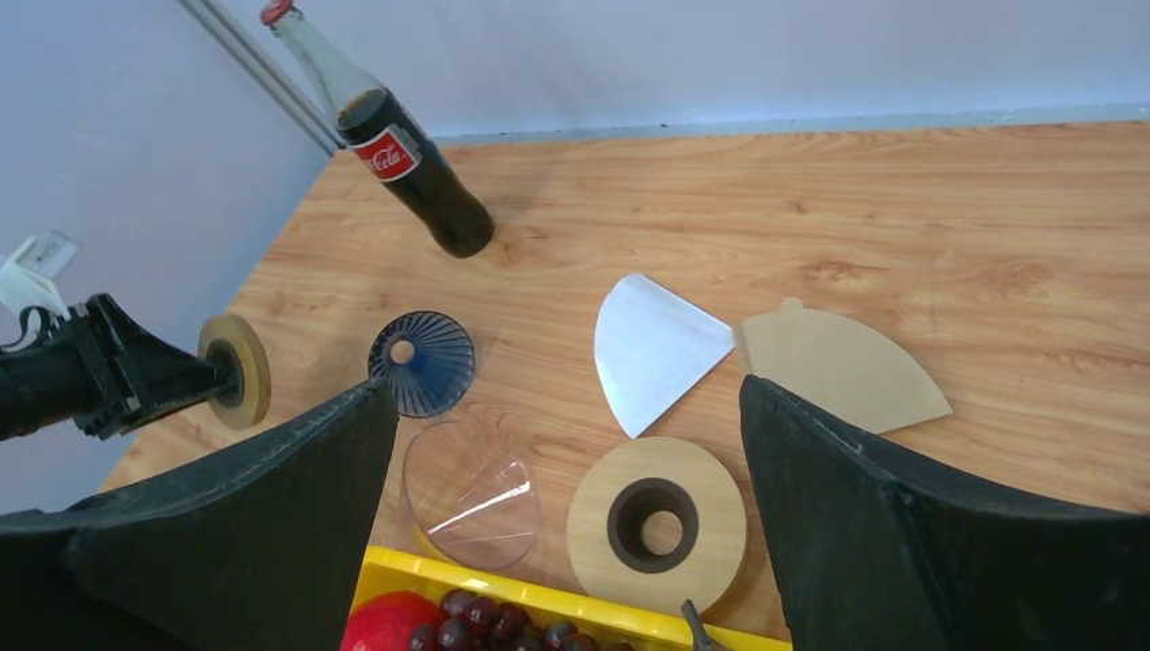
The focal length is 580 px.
> Does the white paper filter cone located at (658, 346) or the brown paper filter cone located at (841, 366) sit farther from the camera? Reply in plain English.
The white paper filter cone is further.
> Jaw opening for the white paper filter cone located at (658, 346)? Measure in cm. Reply in plain English.
10.2 centimetres
> The blue ribbed funnel-shaped dripper is how far from the camera? Measure in cm. Reply in plain English.
52.9 centimetres or so.
